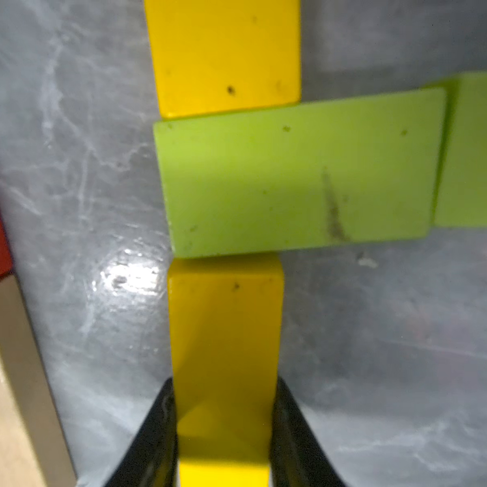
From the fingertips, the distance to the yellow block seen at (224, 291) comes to 1.9 inches.
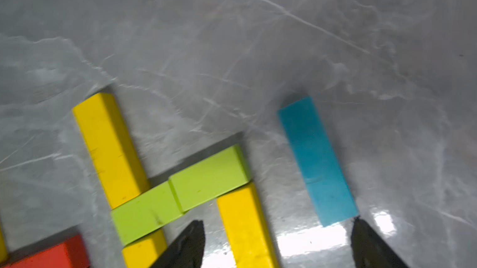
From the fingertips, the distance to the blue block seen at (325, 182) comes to 2.9 inches.
